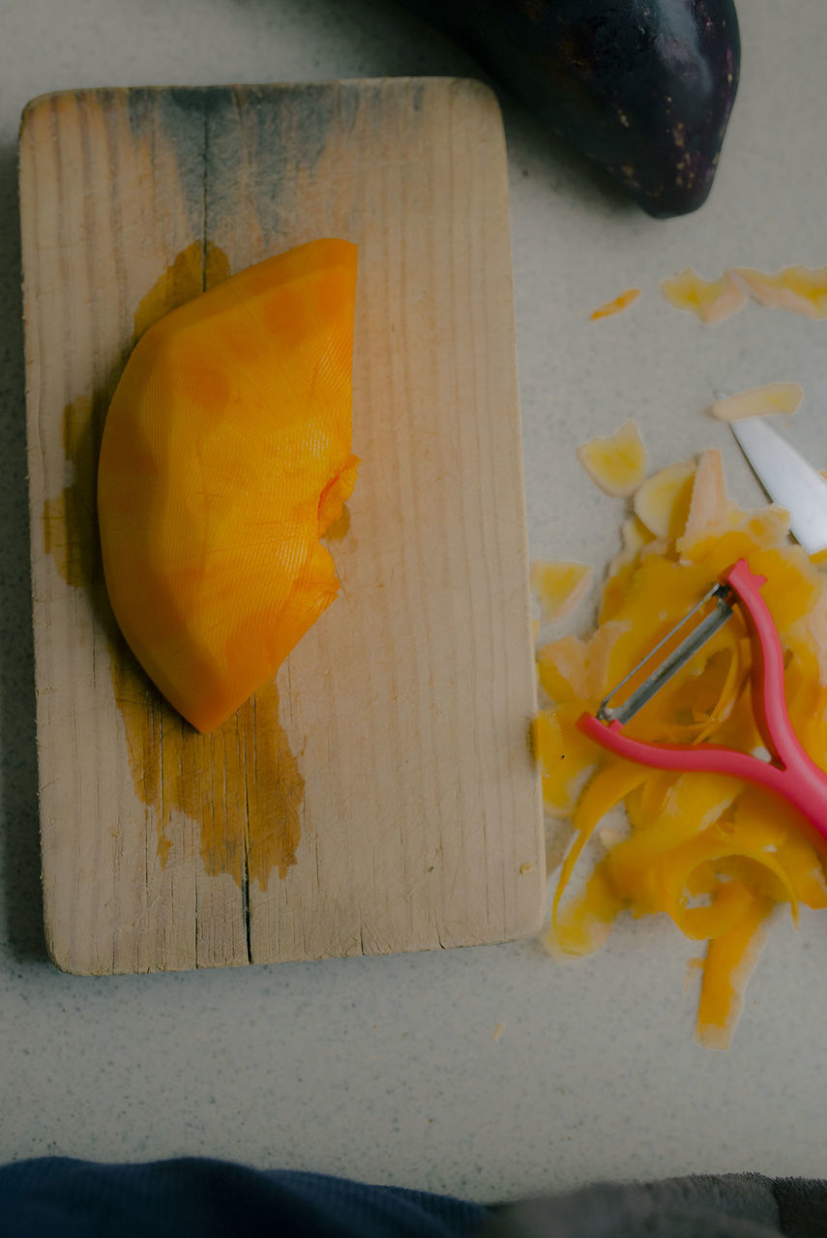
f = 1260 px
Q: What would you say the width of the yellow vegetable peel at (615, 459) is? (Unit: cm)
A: Somewhere near 2.0 cm.
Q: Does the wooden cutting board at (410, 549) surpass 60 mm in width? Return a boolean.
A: True
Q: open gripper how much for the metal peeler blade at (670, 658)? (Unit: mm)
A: I'd estimate 9 mm.
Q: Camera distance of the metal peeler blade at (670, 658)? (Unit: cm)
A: Approximately 34.8 cm.
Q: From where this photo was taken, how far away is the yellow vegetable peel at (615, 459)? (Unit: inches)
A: Depth: 14.4 in.
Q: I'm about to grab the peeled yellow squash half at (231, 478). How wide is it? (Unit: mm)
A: Looks like 63 mm.
